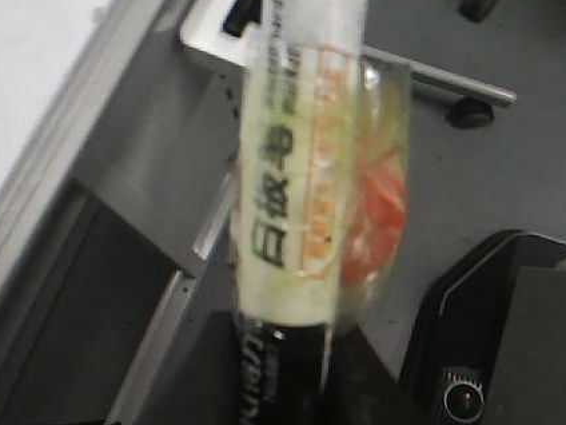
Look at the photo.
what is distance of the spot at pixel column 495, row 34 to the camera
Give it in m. Around 1.176 m.
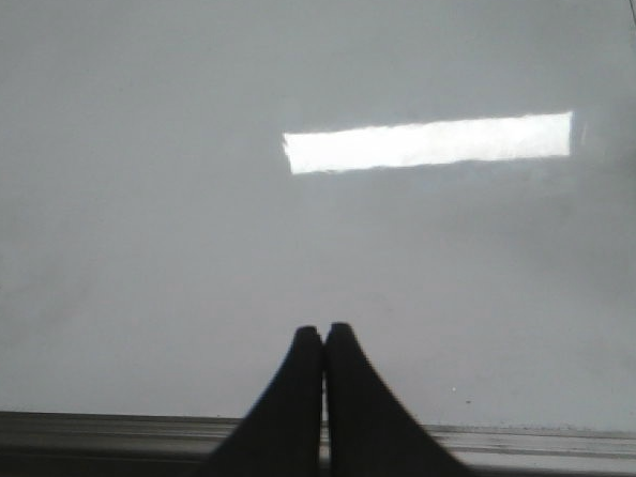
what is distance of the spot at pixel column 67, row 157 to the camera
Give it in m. Around 0.340 m.
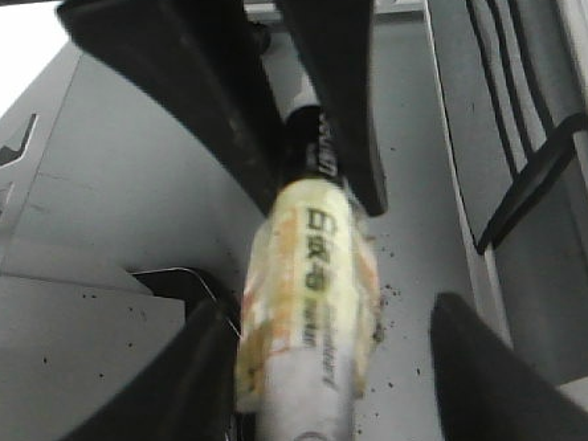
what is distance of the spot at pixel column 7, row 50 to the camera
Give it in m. Around 0.448 m.
